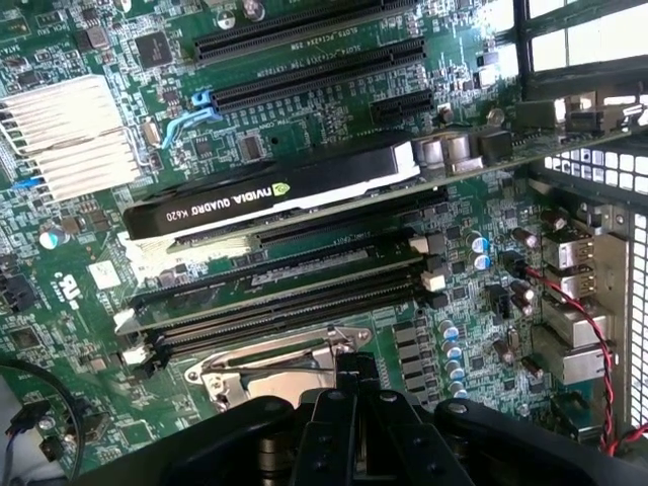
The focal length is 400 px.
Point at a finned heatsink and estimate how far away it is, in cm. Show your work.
Position in the image: (64, 127)
Opposite edges: (53, 85), (83, 194)
Size in pixels = sqrt((83 - 53)^2 + (194 - 85)^2) = 113 px
Real size: about 4.4 cm
Distance from the camera = focal length * real size / size in pixels = 400 * 4.4 / 113 = 15.6 cm
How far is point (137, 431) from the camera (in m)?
0.228
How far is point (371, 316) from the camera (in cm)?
21.1
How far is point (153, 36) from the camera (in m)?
0.161
